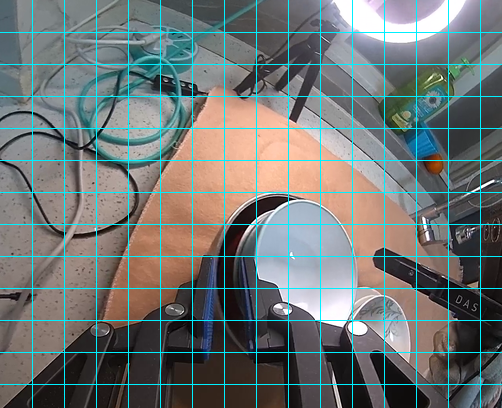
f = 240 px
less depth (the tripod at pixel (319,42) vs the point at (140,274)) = point at (140,274)
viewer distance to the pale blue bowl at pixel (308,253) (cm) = 18
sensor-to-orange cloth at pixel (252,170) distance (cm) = 29
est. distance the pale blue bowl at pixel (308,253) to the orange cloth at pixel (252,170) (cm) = 14
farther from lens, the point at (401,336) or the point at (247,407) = point at (401,336)
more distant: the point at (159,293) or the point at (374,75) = point at (374,75)
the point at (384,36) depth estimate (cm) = 26
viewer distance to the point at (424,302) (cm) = 43
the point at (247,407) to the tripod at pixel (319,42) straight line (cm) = 45
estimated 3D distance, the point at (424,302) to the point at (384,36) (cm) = 54
